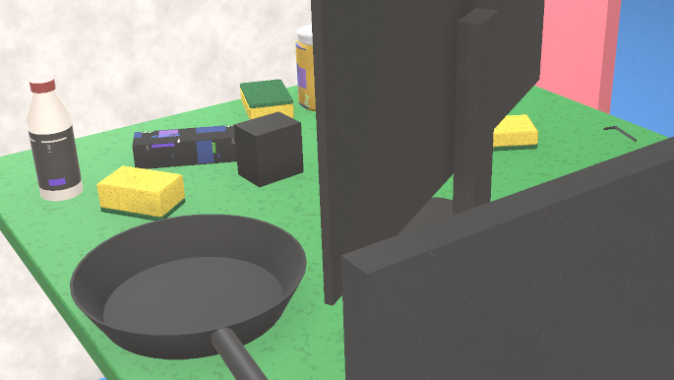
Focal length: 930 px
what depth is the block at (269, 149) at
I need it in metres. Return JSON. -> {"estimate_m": 1.226}
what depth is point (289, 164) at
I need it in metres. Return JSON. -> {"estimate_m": 1.256}
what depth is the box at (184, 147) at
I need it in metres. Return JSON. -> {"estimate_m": 1.294}
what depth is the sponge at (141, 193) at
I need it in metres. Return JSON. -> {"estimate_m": 1.151}
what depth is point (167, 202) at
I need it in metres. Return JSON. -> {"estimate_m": 1.163}
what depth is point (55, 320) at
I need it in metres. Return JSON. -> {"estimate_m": 1.825}
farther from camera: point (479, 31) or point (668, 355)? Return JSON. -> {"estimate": "point (479, 31)"}
